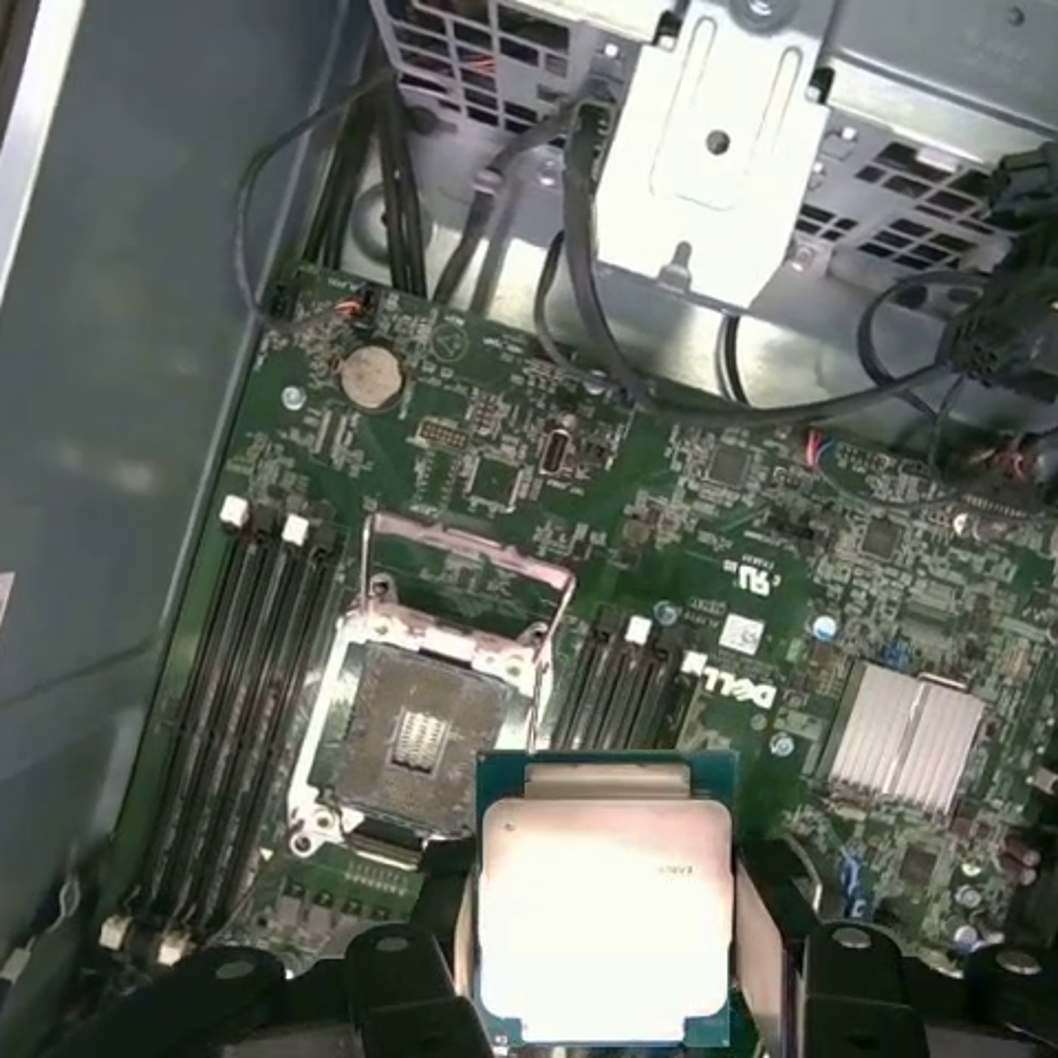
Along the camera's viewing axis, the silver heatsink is 11.8 in out.
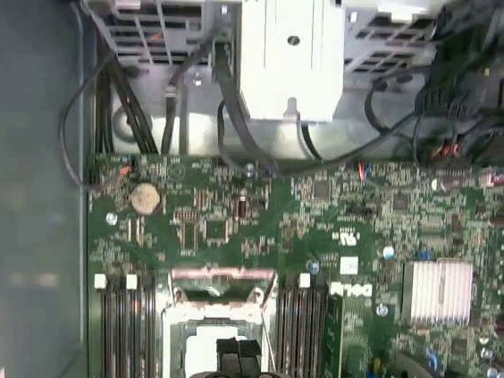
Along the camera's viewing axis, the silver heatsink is 9.9 in out.
